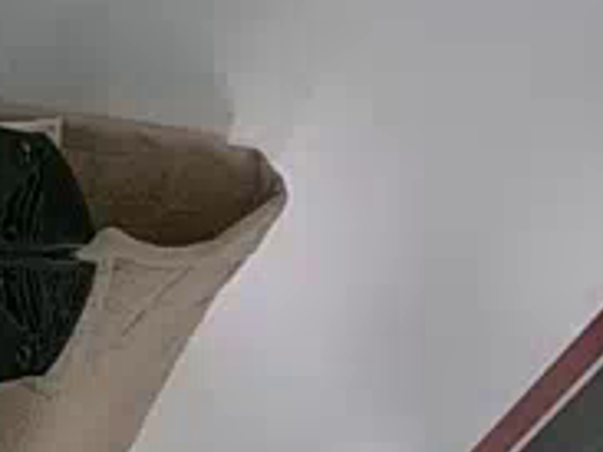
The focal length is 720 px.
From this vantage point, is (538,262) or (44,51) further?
(538,262)

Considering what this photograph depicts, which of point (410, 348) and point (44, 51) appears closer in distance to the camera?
point (44, 51)

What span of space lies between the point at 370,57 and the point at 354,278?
0.148m

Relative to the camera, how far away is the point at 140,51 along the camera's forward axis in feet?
0.856

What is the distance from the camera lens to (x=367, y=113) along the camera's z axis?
330 millimetres

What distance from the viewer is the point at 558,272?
1.722 feet

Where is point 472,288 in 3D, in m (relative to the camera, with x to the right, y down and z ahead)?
(0.118, 0.043, 0.483)

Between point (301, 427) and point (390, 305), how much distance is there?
4.97 inches

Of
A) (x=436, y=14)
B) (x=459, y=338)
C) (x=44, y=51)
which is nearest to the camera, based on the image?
(x=44, y=51)

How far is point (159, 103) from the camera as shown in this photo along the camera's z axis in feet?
0.917

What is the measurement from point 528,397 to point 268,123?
3150 millimetres

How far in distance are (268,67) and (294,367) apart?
0.225m

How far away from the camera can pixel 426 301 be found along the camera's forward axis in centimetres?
46.8

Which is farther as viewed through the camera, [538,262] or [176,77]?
[538,262]

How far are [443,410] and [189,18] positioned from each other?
449 mm

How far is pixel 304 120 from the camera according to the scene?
316 mm

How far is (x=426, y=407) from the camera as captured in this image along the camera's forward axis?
585mm

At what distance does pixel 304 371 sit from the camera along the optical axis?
0.461 m

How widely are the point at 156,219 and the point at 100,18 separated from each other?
0.097 m

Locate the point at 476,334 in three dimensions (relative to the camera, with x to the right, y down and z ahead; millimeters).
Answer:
(133, 83, 535)

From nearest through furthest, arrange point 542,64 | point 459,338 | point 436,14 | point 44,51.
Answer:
point 44,51, point 436,14, point 542,64, point 459,338

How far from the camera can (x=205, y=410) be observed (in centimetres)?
44.3

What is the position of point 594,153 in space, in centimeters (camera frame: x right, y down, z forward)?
(18.1, -4.5, 43.5)
